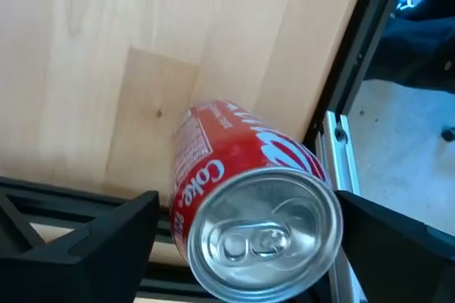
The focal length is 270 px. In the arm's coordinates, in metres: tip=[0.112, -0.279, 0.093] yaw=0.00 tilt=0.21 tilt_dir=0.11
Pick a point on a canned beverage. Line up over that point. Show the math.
Canned beverage: pixel (257, 215)
Where the gripper would land: (242, 201)
Error right in the image ≈ -0.002 m
Error up in the image ≈ 0.006 m, ignoring height (the point only appears below the landing spot because of the viewpoint)
Image right, in the arm's axes = (cos(yaw), sin(yaw)) = (cos(0.00), sin(0.00)) = (1.000, 0.000)
Image up, in the arm's axes = (-sin(yaw), cos(yaw)) = (0.000, 1.000)
Move = error right · image right + error up · image up = -0.002 · (1.000, 0.000) + 0.006 · (0.000, 1.000) = (-0.002, 0.006) m
New position = tip + move = (0.112, -0.279) + (-0.002, 0.006) = (0.110, -0.273) m
Distance to move = √((-0.002)² + 0.006²) = 0.006 m
Lined up already (within 0.02 m)? 0.006 < 0.02, so yes
